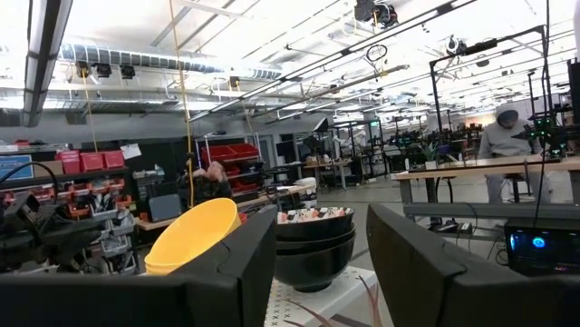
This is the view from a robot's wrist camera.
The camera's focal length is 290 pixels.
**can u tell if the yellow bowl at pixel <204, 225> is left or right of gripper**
Left, judging by the image.

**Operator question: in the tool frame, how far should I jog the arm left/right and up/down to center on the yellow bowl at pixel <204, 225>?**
It's 12.8 cm left and 15.7 cm down.

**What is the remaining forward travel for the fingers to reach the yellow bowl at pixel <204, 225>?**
24.3 cm forward.

